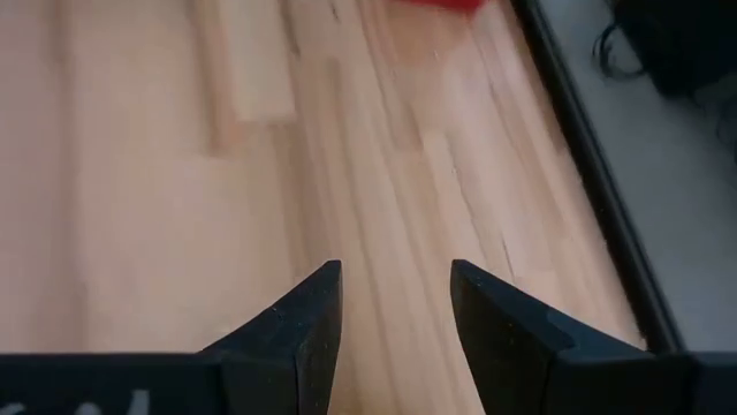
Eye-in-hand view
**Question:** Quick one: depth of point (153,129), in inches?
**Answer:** about 9.3 in

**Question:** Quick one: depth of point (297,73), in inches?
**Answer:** about 11.2 in

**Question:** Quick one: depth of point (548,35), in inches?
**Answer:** about 15.4 in

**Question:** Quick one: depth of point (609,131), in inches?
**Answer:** about 15.0 in

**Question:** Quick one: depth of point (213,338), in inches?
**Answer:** about 8.3 in

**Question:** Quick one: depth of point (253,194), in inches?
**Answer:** about 9.6 in

